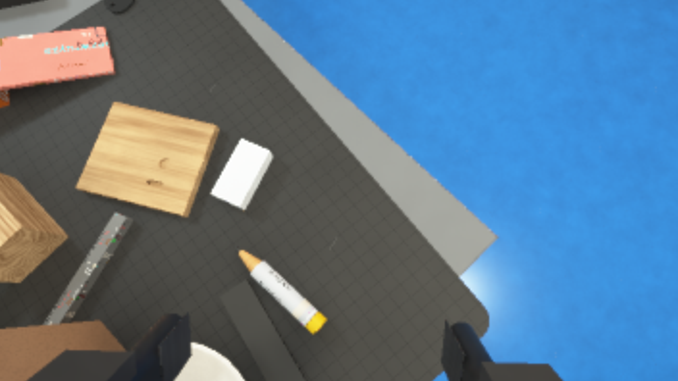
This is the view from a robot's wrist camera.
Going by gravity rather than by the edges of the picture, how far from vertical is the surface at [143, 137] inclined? around 90°
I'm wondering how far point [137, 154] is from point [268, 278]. around 6 inches
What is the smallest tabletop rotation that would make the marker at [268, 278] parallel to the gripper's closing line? around 40°
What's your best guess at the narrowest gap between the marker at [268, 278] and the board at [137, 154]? around 2 inches
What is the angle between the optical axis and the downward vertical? around 17°
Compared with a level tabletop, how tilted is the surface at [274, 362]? around 0°
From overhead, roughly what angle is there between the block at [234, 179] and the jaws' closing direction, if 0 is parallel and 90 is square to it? around 67°
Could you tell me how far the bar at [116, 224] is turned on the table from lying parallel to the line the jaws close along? around 66°
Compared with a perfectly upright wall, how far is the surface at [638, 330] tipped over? around 90°
